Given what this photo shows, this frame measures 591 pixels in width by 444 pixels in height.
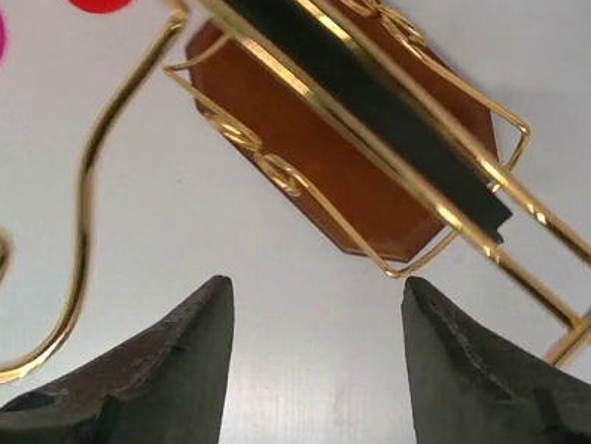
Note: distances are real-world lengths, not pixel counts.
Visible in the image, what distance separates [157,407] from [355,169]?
12.88 inches

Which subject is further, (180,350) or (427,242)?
(427,242)

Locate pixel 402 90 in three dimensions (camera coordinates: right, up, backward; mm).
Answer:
(24, 29, -127)

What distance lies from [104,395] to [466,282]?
357 millimetres

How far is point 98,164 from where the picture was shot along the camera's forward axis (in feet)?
1.448

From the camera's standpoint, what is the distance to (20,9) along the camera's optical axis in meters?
0.440

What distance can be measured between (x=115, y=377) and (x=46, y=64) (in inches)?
16.29

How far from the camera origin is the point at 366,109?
4.97 inches

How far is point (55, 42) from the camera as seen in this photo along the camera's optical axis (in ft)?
1.436

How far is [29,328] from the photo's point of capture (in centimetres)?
46.5

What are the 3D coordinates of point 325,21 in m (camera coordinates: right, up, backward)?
(0.006, 0.042, -0.122)

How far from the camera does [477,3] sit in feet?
1.259

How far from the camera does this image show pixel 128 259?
445 millimetres

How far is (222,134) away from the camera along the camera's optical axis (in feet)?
1.371

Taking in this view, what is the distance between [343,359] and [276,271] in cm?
8.1

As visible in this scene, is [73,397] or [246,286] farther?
[246,286]

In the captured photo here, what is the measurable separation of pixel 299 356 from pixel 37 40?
0.305m

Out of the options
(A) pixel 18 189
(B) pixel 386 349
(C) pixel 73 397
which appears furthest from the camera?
(A) pixel 18 189

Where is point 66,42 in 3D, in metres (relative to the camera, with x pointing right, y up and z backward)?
(-0.170, 0.133, -0.436)

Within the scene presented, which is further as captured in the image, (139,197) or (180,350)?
(139,197)

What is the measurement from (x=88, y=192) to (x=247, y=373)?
0.181m

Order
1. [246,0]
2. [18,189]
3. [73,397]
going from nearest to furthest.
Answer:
[73,397] < [246,0] < [18,189]

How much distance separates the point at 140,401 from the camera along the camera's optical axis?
0.076m
